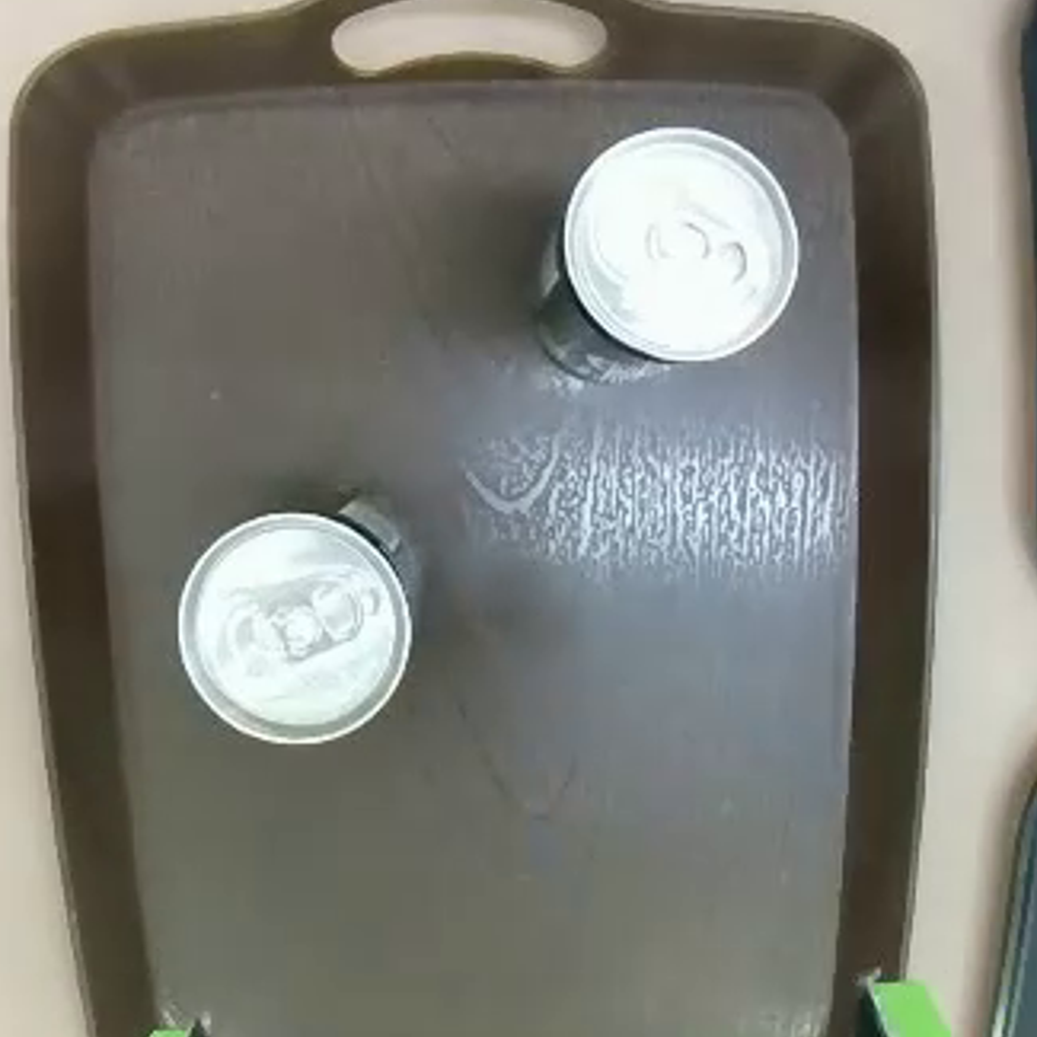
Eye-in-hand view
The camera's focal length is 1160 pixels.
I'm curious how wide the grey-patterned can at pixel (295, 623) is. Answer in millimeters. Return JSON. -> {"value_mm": 52}
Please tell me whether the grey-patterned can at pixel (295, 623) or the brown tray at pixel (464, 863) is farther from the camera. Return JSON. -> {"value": "brown tray"}
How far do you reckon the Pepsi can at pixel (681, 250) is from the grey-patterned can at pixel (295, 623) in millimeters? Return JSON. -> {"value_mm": 117}
